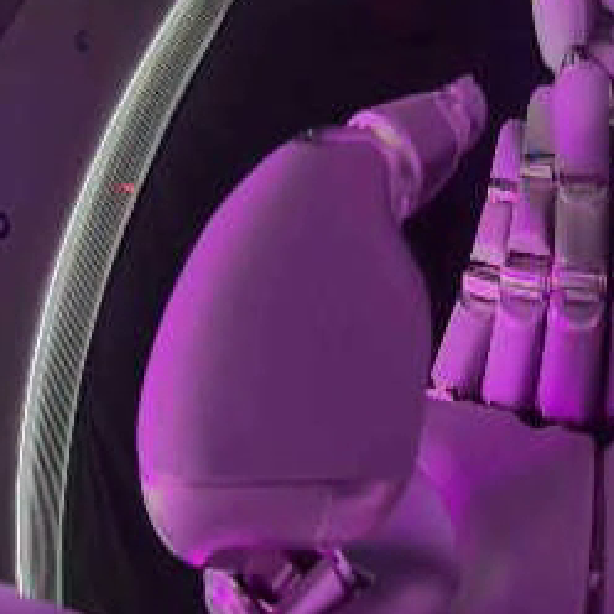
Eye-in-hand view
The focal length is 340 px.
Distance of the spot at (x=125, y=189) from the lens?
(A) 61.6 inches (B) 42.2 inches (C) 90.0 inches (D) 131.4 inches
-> (B) 42.2 inches
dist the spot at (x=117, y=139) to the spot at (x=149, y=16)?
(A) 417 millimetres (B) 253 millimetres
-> (A) 417 millimetres
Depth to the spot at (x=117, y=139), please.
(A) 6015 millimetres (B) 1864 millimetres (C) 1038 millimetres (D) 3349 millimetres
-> (C) 1038 millimetres
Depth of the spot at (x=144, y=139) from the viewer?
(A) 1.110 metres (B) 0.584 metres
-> (A) 1.110 metres
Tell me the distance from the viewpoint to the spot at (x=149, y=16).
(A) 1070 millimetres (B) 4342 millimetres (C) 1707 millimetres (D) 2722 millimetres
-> (A) 1070 millimetres
